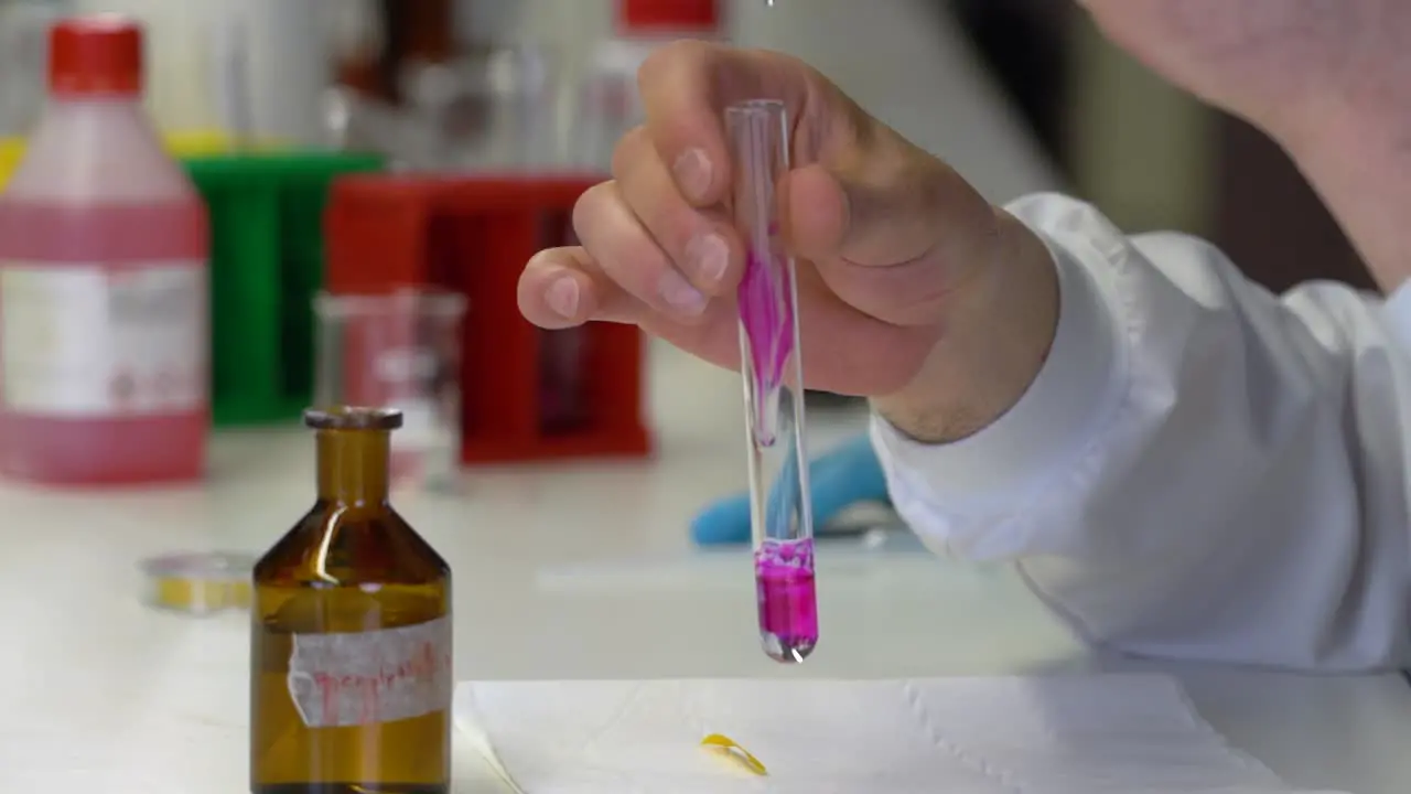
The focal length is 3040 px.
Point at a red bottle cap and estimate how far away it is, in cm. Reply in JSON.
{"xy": [96, 56], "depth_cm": 120.6}
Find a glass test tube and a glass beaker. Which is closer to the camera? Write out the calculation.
Glass test tube: pixel (772, 388), depth ≈ 80.0 cm
Glass beaker: pixel (398, 372), depth ≈ 123.8 cm
Compare the depths: 80.0 < 123.8
Closer to the camera: glass test tube
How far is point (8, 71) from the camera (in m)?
1.54
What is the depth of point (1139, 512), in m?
0.92
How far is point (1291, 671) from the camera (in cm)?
94.0
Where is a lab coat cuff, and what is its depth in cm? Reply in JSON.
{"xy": [1029, 418], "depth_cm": 90.0}
